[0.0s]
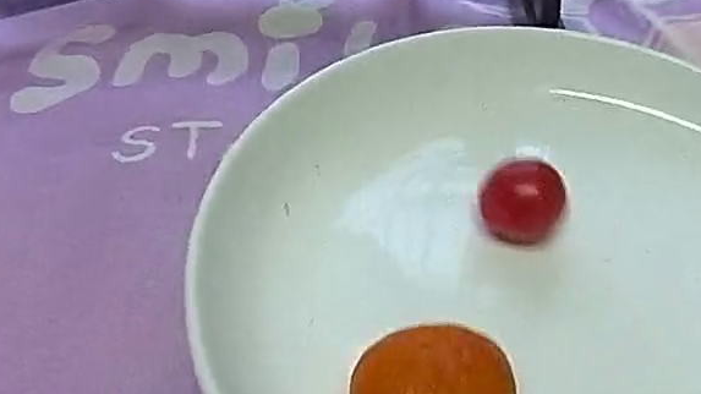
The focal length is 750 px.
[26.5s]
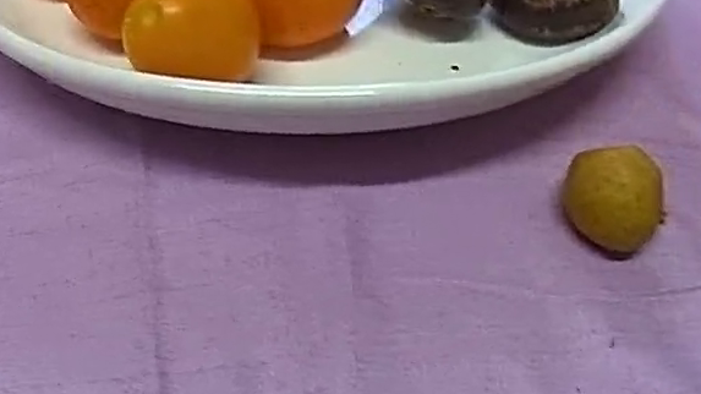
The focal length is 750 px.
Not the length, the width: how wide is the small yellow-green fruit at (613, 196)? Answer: 28 mm
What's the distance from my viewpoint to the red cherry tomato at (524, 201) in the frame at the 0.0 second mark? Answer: 258 mm
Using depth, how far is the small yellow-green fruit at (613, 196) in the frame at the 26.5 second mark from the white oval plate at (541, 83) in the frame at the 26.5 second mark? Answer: 33 mm
